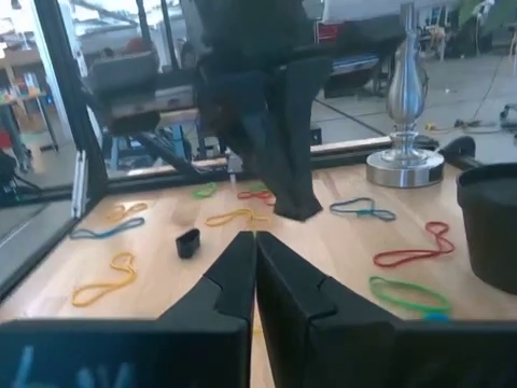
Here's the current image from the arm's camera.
Which way should the end effector shift to line up with the black plant pot at [515, 220], left or right? Answer: right
How much further along its pointing direction must the tool tip go to reach the level of the black plant pot at [515, 220]? Measure in centimetres. Answer: about 17.2 cm
